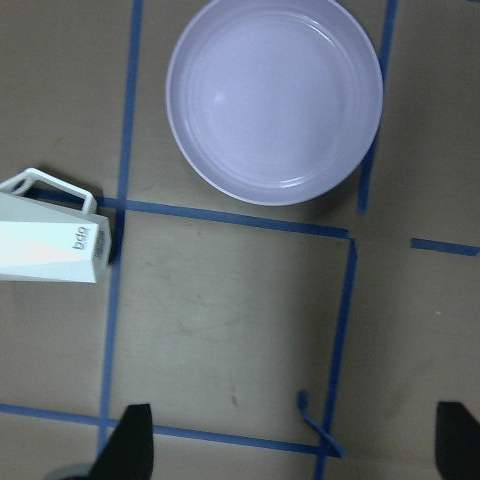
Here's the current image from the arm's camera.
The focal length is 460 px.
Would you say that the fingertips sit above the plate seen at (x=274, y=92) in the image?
No.

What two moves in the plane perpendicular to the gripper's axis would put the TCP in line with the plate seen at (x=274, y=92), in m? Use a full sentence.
The alignment correction needed for the plate seen at (x=274, y=92) in the gripper's own frame is 0.001 metres right and 0.170 metres up.

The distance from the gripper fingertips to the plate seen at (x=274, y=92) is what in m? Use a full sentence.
The plate is located 0.347 metres from the end effector's fingertips.

